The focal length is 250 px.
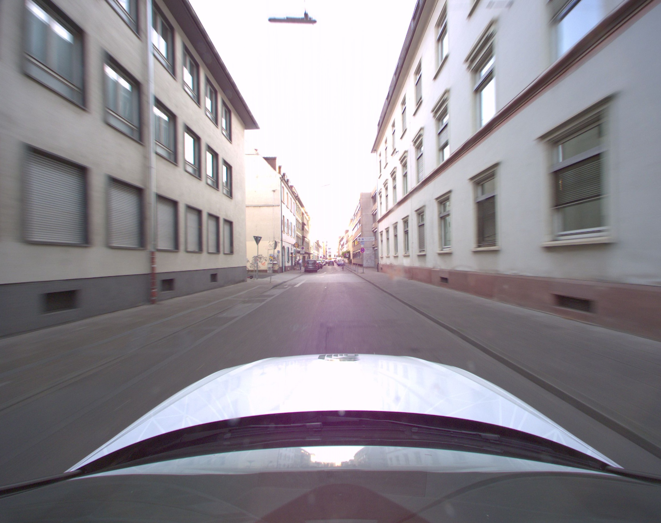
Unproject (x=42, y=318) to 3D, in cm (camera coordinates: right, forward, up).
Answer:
(-629, 532, -125)

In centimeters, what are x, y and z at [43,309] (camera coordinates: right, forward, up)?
(-636, 541, -107)

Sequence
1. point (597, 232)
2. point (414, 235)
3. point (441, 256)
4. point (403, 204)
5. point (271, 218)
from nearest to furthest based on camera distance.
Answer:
point (597, 232), point (441, 256), point (414, 235), point (403, 204), point (271, 218)

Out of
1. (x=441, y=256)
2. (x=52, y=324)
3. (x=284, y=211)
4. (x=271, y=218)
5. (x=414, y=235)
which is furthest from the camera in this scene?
(x=284, y=211)

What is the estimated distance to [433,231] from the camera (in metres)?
12.8

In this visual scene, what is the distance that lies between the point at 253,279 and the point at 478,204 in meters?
16.0

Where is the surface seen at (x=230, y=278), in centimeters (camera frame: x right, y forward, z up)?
(-639, 1512, -110)

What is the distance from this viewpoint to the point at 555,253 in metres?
5.84

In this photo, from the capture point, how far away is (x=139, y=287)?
316 inches

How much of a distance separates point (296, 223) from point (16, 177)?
39.0 metres

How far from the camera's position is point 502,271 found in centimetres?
767

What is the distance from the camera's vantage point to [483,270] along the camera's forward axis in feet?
28.5

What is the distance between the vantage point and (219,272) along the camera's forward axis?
1371 centimetres

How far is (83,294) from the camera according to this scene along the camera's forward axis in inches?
246

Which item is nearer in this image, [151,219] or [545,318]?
[545,318]

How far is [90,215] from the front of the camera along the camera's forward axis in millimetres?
6425

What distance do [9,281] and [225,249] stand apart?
32.9ft

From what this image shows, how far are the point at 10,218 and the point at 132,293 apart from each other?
3399mm

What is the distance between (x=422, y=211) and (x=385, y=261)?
10.5 metres

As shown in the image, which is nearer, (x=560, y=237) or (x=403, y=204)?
(x=560, y=237)

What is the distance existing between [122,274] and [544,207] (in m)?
11.7

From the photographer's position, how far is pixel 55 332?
5.32 m

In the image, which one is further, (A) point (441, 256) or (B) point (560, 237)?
(A) point (441, 256)
